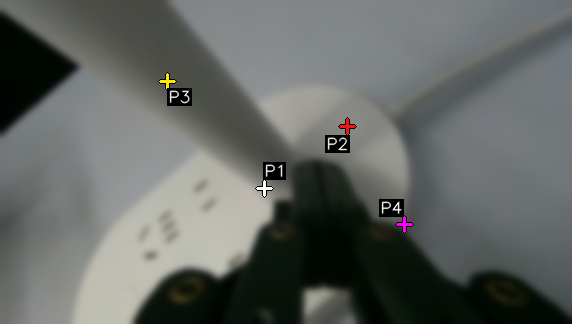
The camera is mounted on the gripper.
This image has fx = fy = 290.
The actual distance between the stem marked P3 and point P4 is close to ten centimetres.
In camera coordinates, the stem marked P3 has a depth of six centimetres.
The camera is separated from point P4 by eleven centimetres.
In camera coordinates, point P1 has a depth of ten centimetres.
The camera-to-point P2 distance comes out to thirteen centimetres.
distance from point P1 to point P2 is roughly five centimetres
